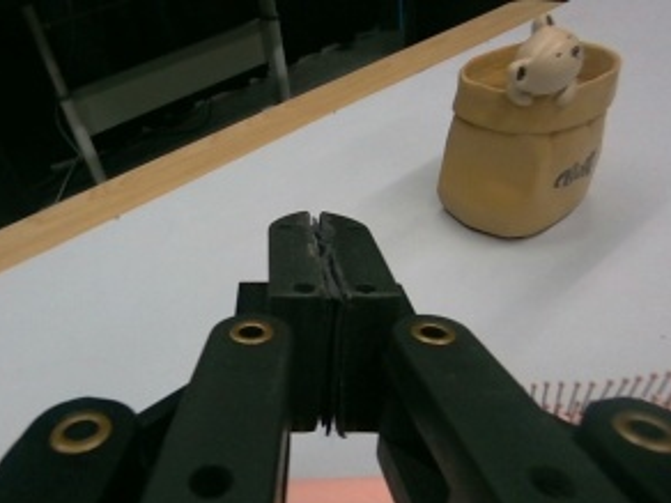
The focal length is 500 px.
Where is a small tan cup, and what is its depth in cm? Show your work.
Location: (522, 155)
Edges: (453, 119), (598, 151)
Apparent span = sqrt((598 - 453)**2 + (151 - 119)**2) = 148 px
Real span ~ 7.4 cm
Distance from the camera = focal length * real span / apparent span = 500 * 7.4 / 148 = 25.0 cm
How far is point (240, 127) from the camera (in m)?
0.48
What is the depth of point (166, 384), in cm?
22.9
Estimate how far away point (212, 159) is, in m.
0.43
